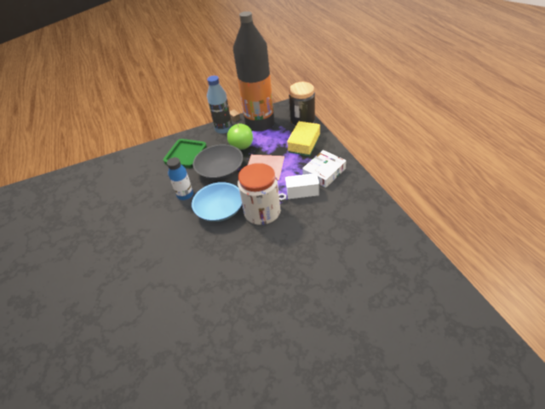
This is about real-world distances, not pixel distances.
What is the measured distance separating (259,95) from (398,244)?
532mm

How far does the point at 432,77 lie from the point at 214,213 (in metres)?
2.05

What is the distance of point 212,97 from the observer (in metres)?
1.04

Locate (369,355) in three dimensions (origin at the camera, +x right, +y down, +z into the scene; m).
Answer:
(0.164, 0.256, 0.648)

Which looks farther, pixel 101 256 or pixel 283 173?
pixel 283 173

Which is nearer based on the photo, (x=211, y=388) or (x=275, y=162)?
(x=211, y=388)

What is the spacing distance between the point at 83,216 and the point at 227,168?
37.2 cm

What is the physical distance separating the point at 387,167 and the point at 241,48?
114.8 centimetres

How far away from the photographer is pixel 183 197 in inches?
36.97

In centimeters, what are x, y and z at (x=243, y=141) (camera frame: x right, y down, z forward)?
(-7.6, -16.6, 101.9)

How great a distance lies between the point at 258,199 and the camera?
2.636 feet

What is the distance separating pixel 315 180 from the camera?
35.12 inches

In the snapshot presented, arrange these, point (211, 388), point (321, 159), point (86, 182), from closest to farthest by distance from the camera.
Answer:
point (211, 388) → point (321, 159) → point (86, 182)

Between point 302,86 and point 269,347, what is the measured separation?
696mm

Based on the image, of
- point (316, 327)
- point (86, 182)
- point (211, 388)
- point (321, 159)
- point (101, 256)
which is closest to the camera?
point (211, 388)

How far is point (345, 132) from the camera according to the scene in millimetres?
2096

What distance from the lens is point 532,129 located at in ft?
6.47

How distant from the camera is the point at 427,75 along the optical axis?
242.4cm

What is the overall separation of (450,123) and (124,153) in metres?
1.71

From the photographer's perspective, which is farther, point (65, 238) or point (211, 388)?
point (65, 238)

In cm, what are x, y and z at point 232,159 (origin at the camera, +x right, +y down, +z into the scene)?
(-10.8, -11.9, 102.2)

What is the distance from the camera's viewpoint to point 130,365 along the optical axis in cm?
67.4

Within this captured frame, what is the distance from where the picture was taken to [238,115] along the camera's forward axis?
1.15m
